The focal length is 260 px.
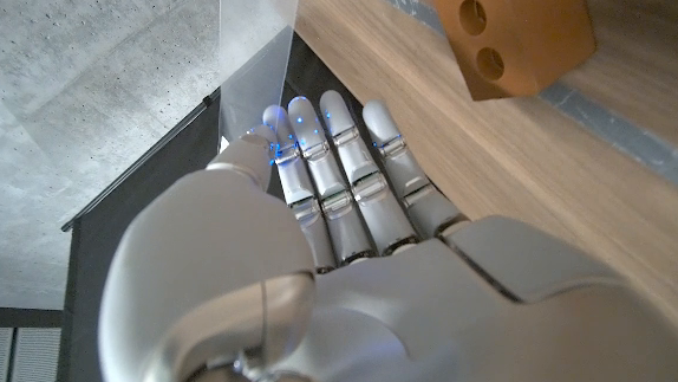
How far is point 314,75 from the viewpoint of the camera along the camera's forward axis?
2.157 ft

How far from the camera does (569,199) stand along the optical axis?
0.229 m

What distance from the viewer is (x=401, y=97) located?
0.390 meters

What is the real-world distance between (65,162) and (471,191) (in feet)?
3.578

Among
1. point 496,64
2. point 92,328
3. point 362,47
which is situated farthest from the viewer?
point 92,328

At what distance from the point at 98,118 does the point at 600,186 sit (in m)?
1.056

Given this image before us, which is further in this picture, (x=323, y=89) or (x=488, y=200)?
(x=323, y=89)

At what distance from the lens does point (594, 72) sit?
163 millimetres

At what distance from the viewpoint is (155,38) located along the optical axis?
0.690 m

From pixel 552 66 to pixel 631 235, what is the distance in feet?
0.446

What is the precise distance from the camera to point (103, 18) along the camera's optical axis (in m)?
0.613

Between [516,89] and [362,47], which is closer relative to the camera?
[516,89]

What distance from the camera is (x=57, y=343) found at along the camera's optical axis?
3.366ft

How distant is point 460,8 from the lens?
0.175m

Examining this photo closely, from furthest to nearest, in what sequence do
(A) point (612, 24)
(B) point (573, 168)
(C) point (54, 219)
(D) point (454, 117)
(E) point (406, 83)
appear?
(C) point (54, 219) → (E) point (406, 83) → (D) point (454, 117) → (B) point (573, 168) → (A) point (612, 24)

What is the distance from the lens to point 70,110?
68.0 cm

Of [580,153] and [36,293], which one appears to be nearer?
[580,153]

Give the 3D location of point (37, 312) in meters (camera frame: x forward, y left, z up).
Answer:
(1.030, 1.307, -0.484)

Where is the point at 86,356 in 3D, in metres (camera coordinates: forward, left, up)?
(0.506, 0.530, -0.319)

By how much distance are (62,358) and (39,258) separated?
2.076ft

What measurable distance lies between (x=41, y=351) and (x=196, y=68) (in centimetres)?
123.6

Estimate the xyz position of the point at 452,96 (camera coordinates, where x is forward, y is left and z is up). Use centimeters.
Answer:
(28.7, -11.8, 9.1)

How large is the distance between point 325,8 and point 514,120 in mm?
362
